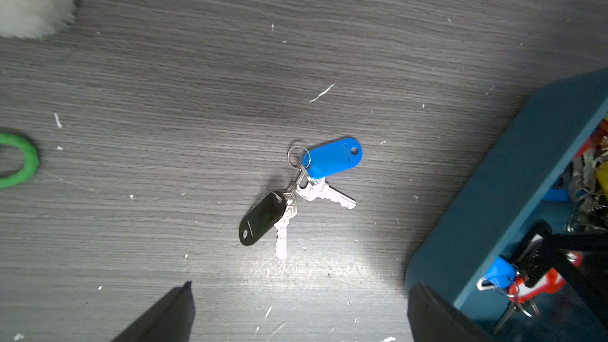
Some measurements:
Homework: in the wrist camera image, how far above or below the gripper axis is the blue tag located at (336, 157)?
0.5 inches up.
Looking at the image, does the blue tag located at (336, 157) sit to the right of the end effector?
Yes.
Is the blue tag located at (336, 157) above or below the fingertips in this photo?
Above.
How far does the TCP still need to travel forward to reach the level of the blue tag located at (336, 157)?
4.1 inches.
